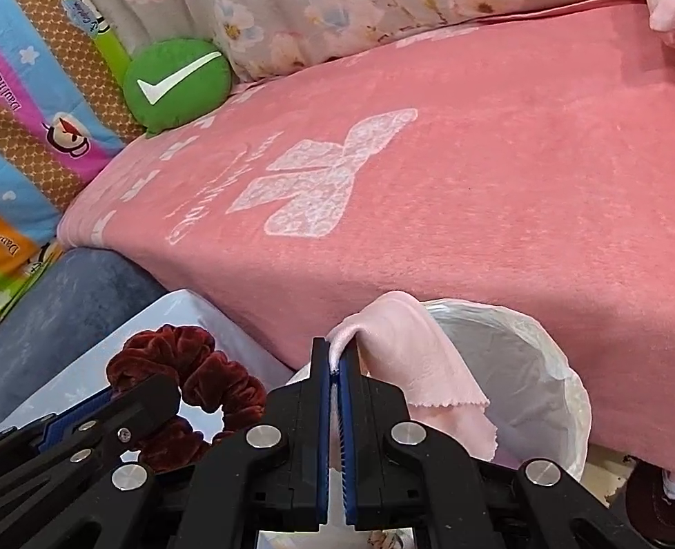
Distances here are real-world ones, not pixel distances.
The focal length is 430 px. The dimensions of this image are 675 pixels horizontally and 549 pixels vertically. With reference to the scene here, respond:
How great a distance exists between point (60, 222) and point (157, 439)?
1.19 meters

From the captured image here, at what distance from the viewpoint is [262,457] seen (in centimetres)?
7.4

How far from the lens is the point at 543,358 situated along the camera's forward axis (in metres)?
0.28

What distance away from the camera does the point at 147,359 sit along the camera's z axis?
0.17 metres

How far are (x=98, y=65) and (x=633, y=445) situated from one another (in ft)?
4.97

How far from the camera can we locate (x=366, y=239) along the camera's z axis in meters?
0.43

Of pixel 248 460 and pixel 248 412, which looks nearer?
pixel 248 460

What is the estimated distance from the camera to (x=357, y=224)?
17.64 inches

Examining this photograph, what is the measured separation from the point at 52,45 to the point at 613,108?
4.468 ft

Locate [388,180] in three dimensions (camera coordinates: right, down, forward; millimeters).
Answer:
(59, -108, 485)

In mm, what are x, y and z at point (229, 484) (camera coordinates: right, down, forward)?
(-19, 37, 67)

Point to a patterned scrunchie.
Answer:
(391, 540)

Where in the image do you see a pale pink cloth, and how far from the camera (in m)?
(402, 358), 0.134 m

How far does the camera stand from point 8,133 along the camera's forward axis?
0.86 metres

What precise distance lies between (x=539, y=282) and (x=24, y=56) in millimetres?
1326

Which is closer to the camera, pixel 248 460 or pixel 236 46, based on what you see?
pixel 248 460

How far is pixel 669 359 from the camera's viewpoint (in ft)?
0.81

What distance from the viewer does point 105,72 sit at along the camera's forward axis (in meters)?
1.10

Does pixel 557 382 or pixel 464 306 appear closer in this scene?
pixel 557 382
